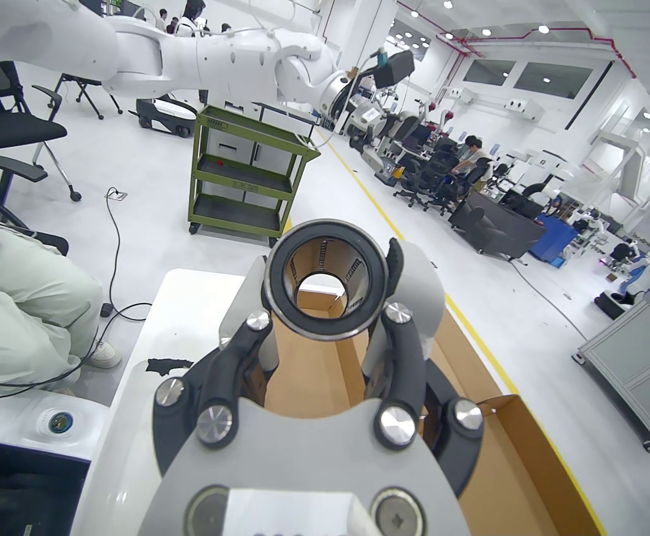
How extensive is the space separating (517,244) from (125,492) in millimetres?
3626

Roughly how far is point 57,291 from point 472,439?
918mm

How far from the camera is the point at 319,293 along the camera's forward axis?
2.076ft

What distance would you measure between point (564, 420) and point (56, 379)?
2554 mm

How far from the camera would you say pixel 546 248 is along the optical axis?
3187 millimetres

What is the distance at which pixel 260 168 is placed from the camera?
172.0 centimetres

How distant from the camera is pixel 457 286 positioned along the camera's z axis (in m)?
2.18

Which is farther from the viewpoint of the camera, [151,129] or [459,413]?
[151,129]

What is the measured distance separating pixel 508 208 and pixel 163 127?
13.728 ft

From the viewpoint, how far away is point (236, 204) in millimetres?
1822

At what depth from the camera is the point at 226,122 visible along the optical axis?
1254 millimetres

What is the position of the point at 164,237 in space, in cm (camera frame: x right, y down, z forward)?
(-96.6, -14.7, 153.5)

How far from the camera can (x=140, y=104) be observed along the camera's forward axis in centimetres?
259.2

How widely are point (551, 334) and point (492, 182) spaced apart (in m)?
2.00

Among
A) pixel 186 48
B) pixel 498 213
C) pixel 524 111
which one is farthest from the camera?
pixel 524 111

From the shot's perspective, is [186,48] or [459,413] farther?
[186,48]

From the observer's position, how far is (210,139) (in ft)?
5.25

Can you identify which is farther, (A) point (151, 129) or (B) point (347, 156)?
(B) point (347, 156)

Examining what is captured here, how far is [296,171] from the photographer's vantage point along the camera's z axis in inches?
63.63

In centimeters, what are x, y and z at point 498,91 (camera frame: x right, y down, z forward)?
(426.9, -395.0, 521.1)

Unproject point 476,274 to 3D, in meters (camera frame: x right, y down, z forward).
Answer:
(1.699, 0.150, 2.492)

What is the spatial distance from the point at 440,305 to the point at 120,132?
135.26 inches

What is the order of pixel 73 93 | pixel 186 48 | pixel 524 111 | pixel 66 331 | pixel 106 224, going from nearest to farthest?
pixel 186 48, pixel 66 331, pixel 106 224, pixel 73 93, pixel 524 111
